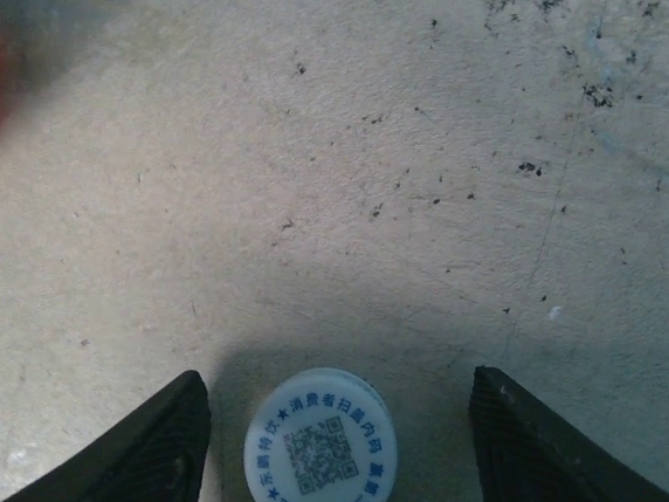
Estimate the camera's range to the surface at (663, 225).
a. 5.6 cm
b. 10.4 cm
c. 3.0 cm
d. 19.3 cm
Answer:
b. 10.4 cm
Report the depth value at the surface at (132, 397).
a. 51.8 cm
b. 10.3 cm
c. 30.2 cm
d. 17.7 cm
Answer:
b. 10.3 cm
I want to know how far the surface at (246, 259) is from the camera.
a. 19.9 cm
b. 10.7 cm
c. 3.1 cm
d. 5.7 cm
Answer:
b. 10.7 cm
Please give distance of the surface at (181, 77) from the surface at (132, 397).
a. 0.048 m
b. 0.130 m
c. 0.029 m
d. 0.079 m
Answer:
d. 0.079 m
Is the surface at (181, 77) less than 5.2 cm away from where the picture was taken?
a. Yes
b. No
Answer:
b. No
